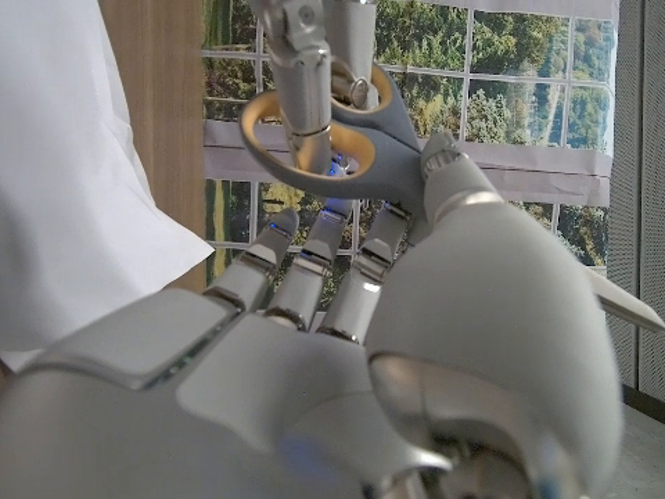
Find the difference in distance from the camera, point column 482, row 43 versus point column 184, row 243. Roughly 19.2 cm.
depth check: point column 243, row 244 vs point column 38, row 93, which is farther Point column 243, row 244.
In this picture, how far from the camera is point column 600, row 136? Roughly 53.1 cm.
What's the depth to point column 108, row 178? Roughly 34.9 cm.
